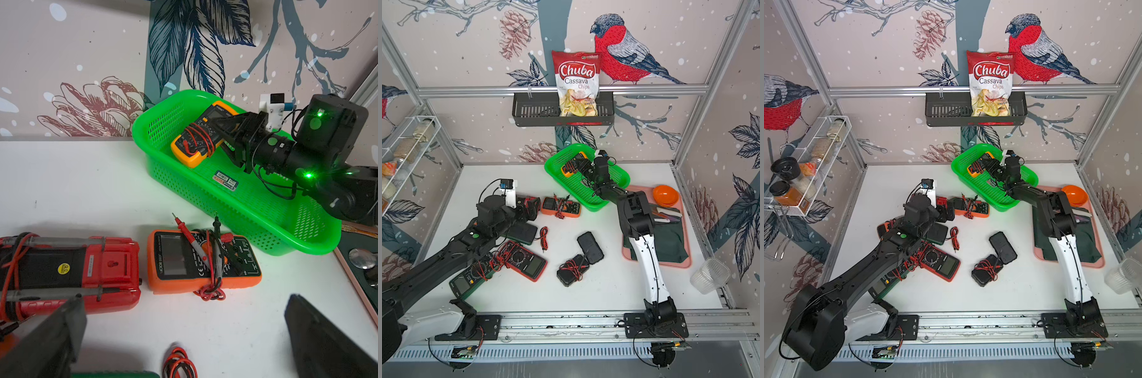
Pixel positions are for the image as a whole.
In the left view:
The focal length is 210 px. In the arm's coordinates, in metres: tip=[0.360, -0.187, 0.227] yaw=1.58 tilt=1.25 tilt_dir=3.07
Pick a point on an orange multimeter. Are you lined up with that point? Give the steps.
Orange multimeter: at (203, 261)
Spot straight below the gripper: (143, 366)
Offset right in the image ≈ 0.064 m
Offset up in the image ≈ 0.102 m
Image right, in the arm's axes = (cos(yaw), sin(yaw)) = (cos(1.58), sin(1.58)) = (-0.009, 1.000)
Image up, in the arm's axes = (-sin(yaw), cos(yaw)) = (-1.000, -0.009)
Move = offset right × image right + offset up × image up = 0.064 × (-0.009, 1.000) + 0.102 × (-1.000, -0.009) = (-0.103, 0.063) m
New position = tip + move = (0.360, -0.187) + (-0.103, 0.063) = (0.257, -0.124) m
Length of the move = √((-0.103)² + 0.063²) = 0.121 m
Lined up (within 0.02 m)? 0.121 ≥ 0.02, so no
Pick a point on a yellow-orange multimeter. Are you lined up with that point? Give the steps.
Yellow-orange multimeter: at (195, 144)
Spot straight below the gripper: (143, 366)
Offset right in the image ≈ 0.047 m
Offset up in the image ≈ 0.298 m
Image right, in the arm's axes = (cos(yaw), sin(yaw)) = (cos(1.58), sin(1.58)) = (-0.009, 1.000)
Image up, in the arm's axes = (-sin(yaw), cos(yaw)) = (-1.000, -0.009)
Move = offset right × image right + offset up × image up = 0.047 × (-0.009, 1.000) + 0.298 × (-1.000, -0.009) = (-0.298, 0.044) m
New position = tip + move = (0.360, -0.187) + (-0.298, 0.044) = (0.062, -0.143) m
Length of the move = √((-0.298)² + 0.044²) = 0.301 m
Lined up (within 0.02 m)? 0.301 ≥ 0.02, so no
